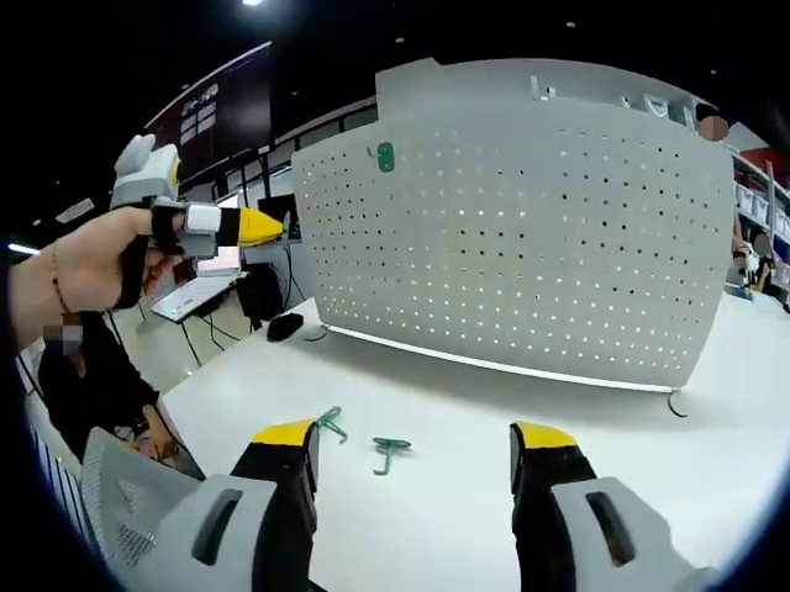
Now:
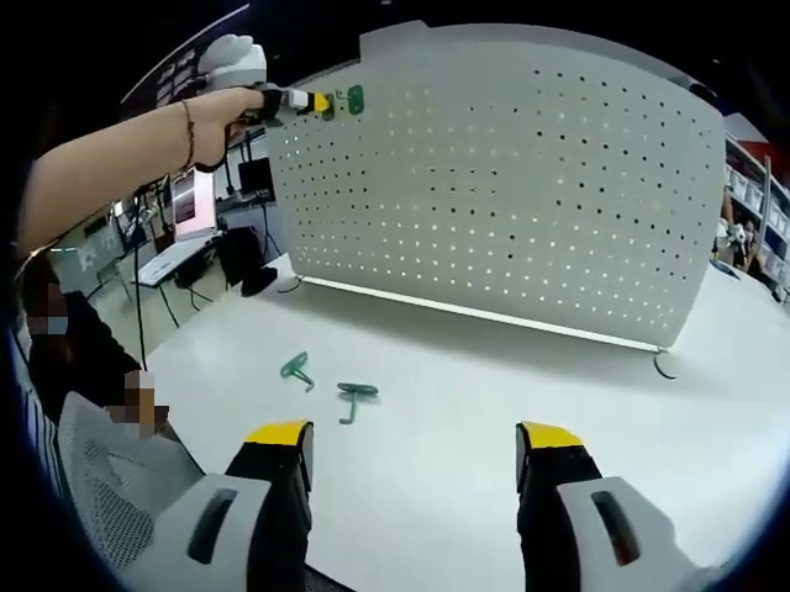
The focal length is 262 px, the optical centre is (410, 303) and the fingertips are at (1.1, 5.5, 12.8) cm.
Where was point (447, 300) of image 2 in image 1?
[472, 355]
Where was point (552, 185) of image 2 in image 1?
[573, 246]
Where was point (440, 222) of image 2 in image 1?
[467, 282]
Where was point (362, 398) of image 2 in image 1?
[396, 451]
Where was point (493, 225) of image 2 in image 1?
[517, 285]
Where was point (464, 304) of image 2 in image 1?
[489, 358]
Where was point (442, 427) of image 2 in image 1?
[472, 478]
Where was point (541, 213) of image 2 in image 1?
[564, 274]
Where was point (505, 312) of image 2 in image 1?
[528, 366]
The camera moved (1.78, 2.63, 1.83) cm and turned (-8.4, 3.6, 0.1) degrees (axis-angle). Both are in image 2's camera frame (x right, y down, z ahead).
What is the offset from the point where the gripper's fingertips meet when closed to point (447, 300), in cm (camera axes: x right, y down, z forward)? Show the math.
Match in image 1: (472, 355)
Lens distortion: too large to triangulate
Depth by eye ≈ 38.7 cm
Right of the camera = (x − centre x) × depth / focal length = (447 − 410) × 38.7 / 262 = 5.5 cm
Down from the camera = (y − centre y) × depth / focal length = (300 − 303) × 38.7 / 262 = -0.4 cm
Offset = (right, down, depth) − fingertips = (5.5, -0.4, 38.7) − (1.1, 5.5, 12.8) = (4.4, -5.9, 25.9) cm
Between the fingers? no
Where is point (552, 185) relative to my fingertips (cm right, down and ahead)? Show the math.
Match in image 1: (573, 246)
Lens distortion: too large to triangulate
Depth by eye ≈ 24.0 cm
Right of the camera ≈ 15.9 cm
Down from the camera ≈ -13.2 cm
Offset = (right, down, depth) − fingertips = (15.9, -13.2, 24.0) − (1.1, 5.5, 12.8) = (14.8, -18.7, 11.2) cm
Between the fingers? no
